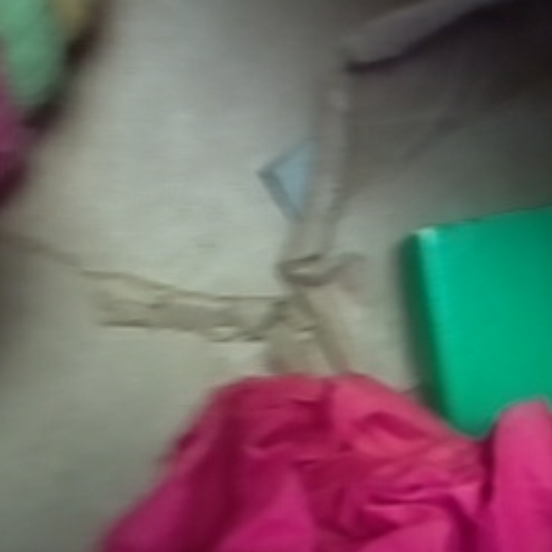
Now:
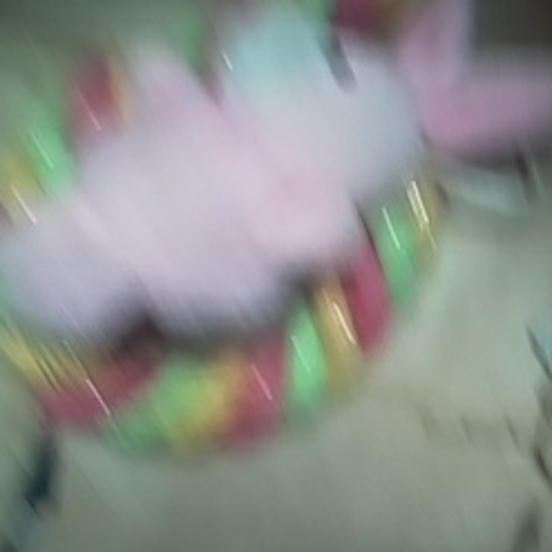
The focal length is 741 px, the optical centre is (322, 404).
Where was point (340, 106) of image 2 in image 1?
out of view
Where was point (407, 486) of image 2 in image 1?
[61, 386]
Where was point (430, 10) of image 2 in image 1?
out of view
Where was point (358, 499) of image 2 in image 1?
out of view
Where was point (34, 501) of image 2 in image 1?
out of view
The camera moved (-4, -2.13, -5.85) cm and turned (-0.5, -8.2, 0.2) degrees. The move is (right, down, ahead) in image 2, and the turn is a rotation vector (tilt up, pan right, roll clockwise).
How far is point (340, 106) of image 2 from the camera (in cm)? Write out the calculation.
Same point in image 1: out of view, so can't triangulate
Estimated depth ≈ 12.1 cm
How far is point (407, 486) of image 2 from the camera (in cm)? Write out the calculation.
Same point in image 1: (61, 386)
Lens distortion: small
Without the rotation = (61, 386) rotated by (0.5, 8.2, -0.2) degrees = (175, 381)
Disparity in x = 175 - 407 = -232 px
Pixels from centre = 175 - 322 = -147 px
Depth = (focal length · move right - pixels from centre · move ahead) / disparity = (741 · (-4) - (-147) · (-5.85)) / (-232) = (-2964 - 859.95) / (-232) = -3823.95 / (-232) = 16.5 cm
